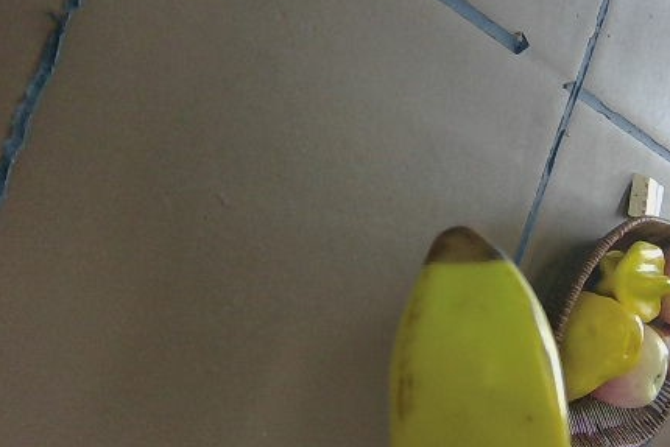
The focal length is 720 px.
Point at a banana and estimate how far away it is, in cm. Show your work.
Location: (477, 397)
Opposite edges: (393, 362), (558, 362)
Apparent span = 558 - 393 = 165 px
Actual span: about 3.2 cm
Depth = focal length * actual span / apparent span = 720 * 3.2 / 165 = 14.0 cm
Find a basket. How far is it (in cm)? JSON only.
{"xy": [605, 429], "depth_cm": 67.3}
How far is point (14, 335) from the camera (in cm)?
31.7
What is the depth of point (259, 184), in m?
0.40
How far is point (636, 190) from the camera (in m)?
0.71
